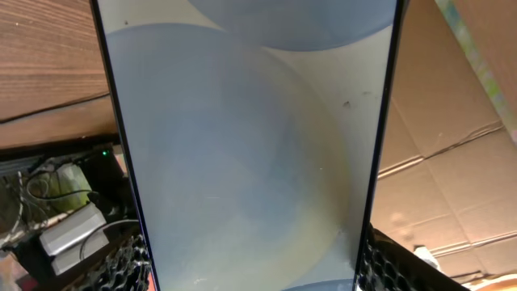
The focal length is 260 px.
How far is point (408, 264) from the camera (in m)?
0.066
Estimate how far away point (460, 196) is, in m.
0.774
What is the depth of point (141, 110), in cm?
7.0
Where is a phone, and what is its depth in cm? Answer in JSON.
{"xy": [250, 79], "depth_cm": 6.8}
